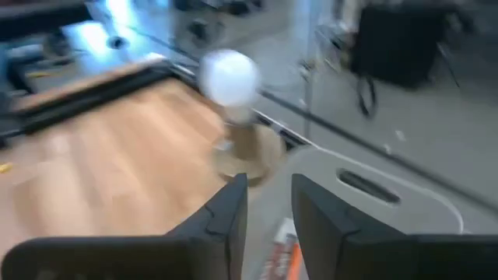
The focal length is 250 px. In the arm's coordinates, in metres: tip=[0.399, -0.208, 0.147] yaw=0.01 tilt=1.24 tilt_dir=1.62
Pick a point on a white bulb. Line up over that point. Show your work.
White bulb: pixel (230, 77)
Going straight down, the gripper lands: below the image
Offset right in the image ≈ -0.029 m
Offset up in the image ≈ 0.158 m
Image right, in the arm's axes = (cos(yaw), sin(yaw)) = (cos(0.01), sin(0.01)) = (1.000, 0.010)
Image up, in the arm's axes = (-sin(yaw), cos(yaw)) = (-0.010, 1.000)
Move = offset right × image right + offset up × image up = -0.029 × (1.000, 0.010) + 0.158 × (-0.010, 1.000) = (-0.031, 0.158) m
Target = tip + move = (0.399, -0.208) + (-0.031, 0.158) = (0.368, -0.050) m
Distance to move = √((-0.031)² + 0.158²) = 0.161 m
Lined up before the move (within 0.02 m)? 0.161 ≥ 0.02, so no
